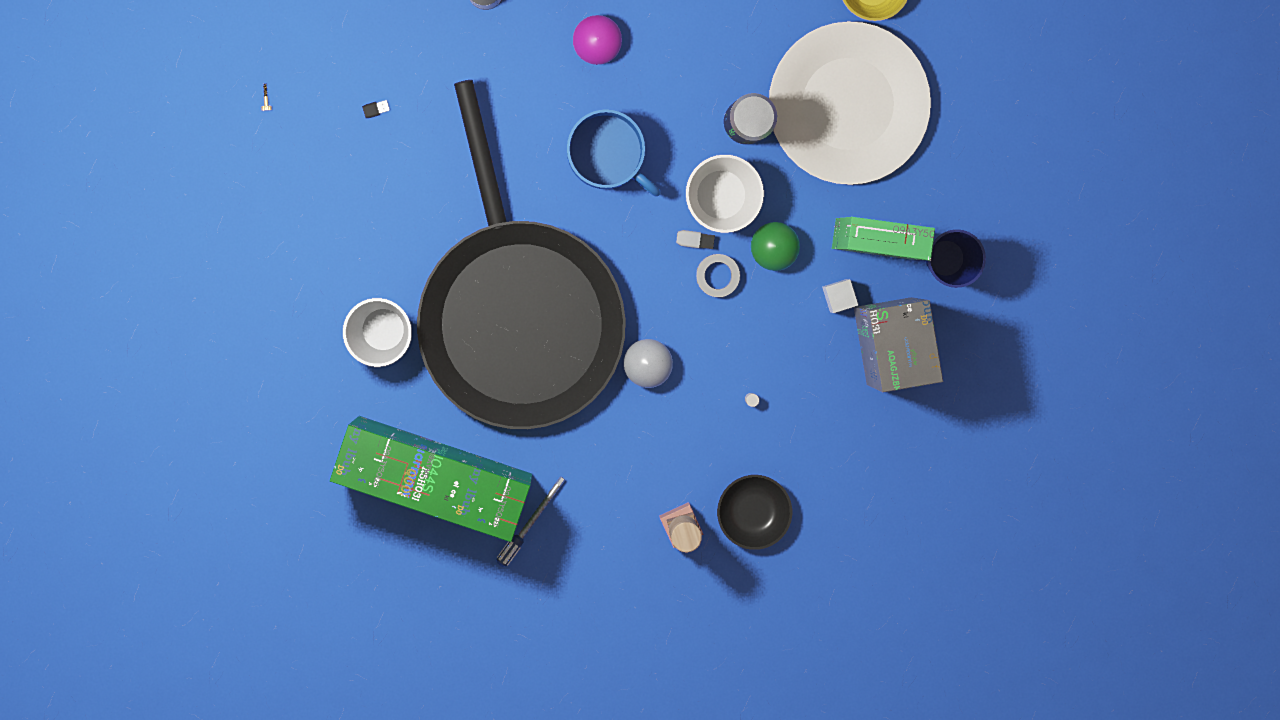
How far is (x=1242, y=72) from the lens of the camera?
3.232 meters

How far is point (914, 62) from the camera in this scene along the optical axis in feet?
10.503

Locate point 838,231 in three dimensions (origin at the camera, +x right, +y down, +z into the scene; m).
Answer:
(0.228, -0.147, 3.172)

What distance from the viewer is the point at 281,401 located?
10.561 feet

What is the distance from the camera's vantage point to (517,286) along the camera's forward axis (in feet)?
10.553

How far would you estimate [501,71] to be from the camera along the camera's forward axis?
3210 mm

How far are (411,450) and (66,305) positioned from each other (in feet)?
1.534

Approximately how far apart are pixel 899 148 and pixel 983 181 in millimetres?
108

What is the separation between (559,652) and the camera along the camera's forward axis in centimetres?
324.0

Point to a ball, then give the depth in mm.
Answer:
(597,39), 3154 mm

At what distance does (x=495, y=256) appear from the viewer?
3.215 meters

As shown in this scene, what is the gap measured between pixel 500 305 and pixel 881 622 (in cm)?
58.1

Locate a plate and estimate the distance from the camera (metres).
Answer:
(850, 102), 3.218 metres

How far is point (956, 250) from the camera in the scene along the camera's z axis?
10.592ft

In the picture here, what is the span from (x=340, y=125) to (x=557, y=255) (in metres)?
0.293

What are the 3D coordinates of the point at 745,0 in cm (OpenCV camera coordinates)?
(12.3, -41.8, 321.4)
